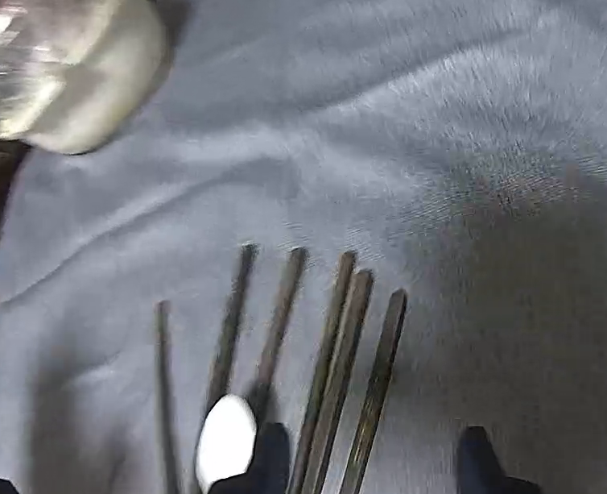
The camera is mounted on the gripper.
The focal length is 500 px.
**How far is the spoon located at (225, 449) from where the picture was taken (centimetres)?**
18.4

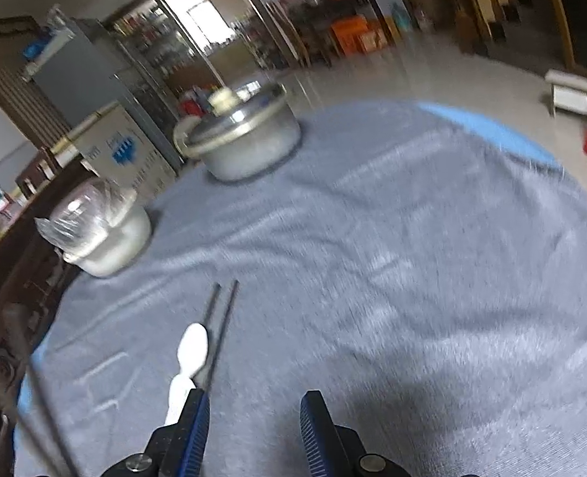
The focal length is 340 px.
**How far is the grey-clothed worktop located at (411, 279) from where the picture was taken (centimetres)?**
28.0

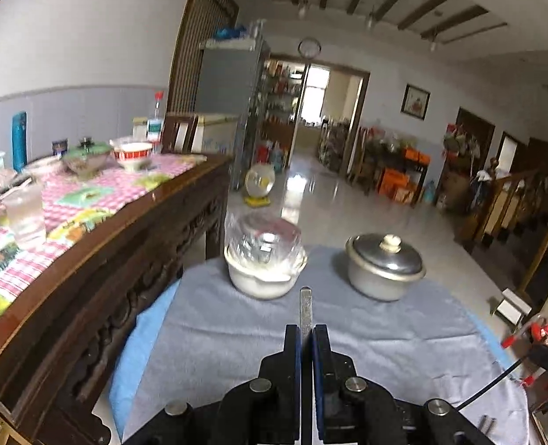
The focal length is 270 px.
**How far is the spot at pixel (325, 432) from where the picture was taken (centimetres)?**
5.6

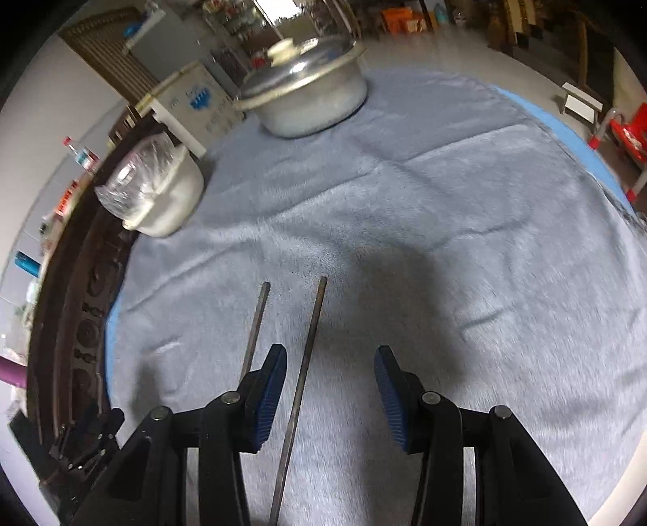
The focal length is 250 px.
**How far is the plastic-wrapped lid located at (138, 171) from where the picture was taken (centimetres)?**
26.5

